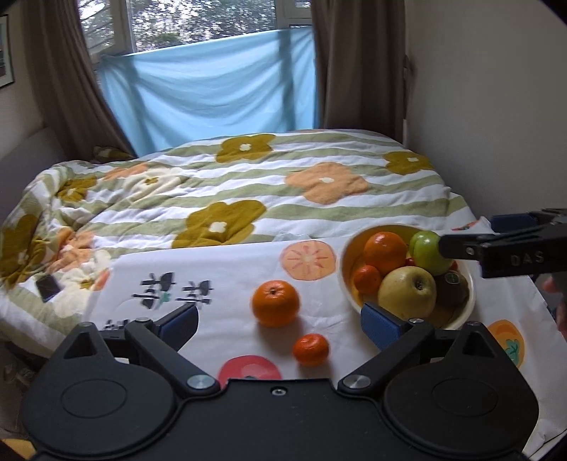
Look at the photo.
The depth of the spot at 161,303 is 13.8 inches.
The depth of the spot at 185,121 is 56.4 inches.
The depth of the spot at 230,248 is 16.8 inches.
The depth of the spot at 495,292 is 12.1 inches.
